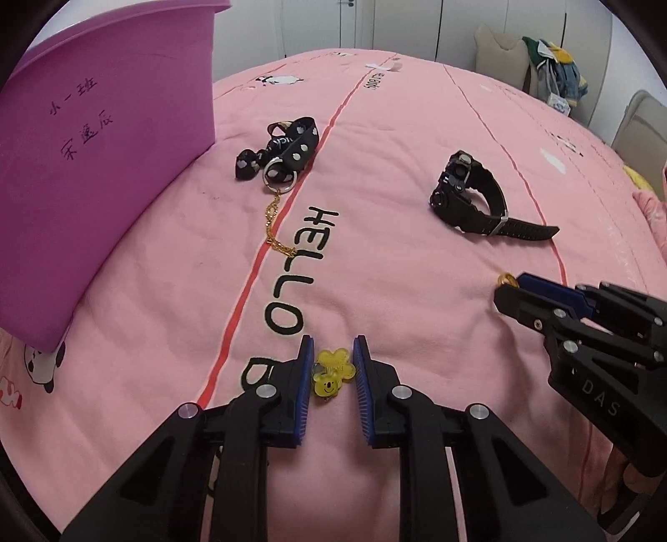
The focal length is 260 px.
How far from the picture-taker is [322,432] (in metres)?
0.100

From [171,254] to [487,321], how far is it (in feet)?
0.696

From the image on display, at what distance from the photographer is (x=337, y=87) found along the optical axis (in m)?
0.380

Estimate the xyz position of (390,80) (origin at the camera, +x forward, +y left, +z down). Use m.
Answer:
(0.449, -0.131, -0.457)

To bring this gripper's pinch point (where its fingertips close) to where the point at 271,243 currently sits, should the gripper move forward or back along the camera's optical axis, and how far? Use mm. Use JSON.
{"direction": "forward", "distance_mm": 32}

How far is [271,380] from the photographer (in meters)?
0.088

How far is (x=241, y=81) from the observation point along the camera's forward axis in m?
0.422

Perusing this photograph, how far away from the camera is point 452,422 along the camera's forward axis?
0.217 feet

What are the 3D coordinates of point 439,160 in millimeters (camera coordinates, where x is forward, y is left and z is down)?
(233, -111, -125)

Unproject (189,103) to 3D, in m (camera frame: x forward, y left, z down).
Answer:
(0.173, 0.140, -0.169)

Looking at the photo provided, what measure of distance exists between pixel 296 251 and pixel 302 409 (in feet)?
0.341

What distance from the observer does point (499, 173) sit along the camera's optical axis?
0.233 metres

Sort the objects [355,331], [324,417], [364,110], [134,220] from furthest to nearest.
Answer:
[364,110], [134,220], [355,331], [324,417]

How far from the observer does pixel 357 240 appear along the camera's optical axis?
0.544ft

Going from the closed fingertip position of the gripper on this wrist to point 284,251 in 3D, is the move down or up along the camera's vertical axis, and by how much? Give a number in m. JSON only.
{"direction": "up", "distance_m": 0.052}

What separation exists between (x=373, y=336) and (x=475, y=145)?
0.994ft

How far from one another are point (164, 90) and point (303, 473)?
10.98 inches

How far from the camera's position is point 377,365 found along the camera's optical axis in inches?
3.78

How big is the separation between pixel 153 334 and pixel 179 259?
0.183ft

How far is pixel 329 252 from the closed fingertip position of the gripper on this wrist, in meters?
0.059

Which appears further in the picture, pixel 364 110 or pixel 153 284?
pixel 364 110

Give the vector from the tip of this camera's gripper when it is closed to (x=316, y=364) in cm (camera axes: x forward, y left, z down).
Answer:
(-1.5, 0.8, 0.5)

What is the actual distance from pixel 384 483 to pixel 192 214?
0.217 m

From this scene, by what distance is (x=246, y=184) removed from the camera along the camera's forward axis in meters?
0.199

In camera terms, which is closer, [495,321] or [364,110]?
[495,321]

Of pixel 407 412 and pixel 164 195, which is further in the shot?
pixel 164 195

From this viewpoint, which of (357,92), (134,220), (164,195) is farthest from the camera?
(357,92)
